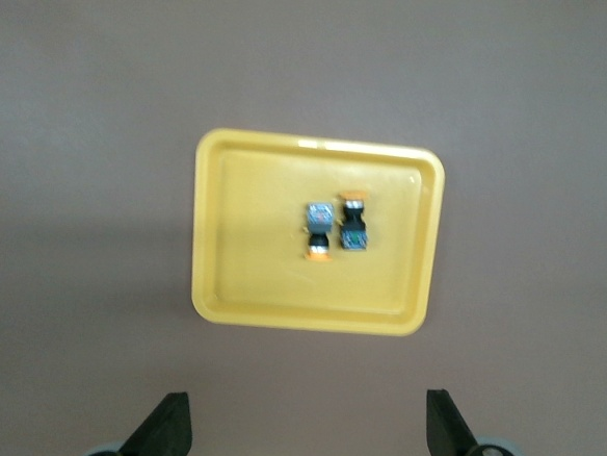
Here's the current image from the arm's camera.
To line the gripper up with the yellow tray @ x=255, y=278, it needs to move 10.3 cm left.
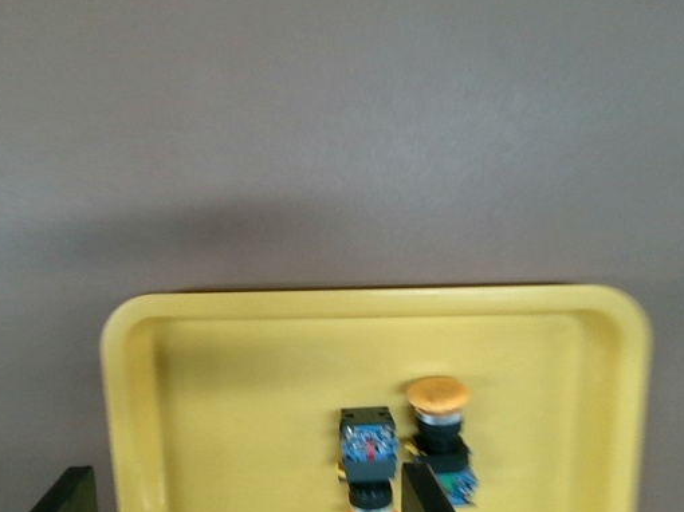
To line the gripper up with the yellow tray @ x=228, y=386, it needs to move 2.6 cm left.
